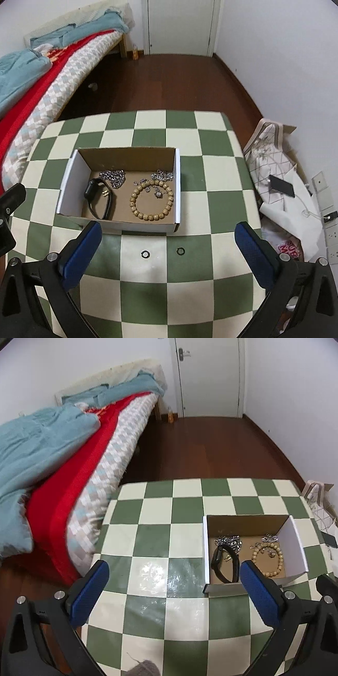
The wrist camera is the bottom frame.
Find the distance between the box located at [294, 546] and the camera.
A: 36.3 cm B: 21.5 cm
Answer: B
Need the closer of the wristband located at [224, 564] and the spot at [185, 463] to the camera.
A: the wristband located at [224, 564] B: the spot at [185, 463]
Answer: A
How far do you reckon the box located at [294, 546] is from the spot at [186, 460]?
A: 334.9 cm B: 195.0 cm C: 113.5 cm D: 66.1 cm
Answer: C
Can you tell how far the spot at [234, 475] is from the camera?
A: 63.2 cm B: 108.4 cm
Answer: B
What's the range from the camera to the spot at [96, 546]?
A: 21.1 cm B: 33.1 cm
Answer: B
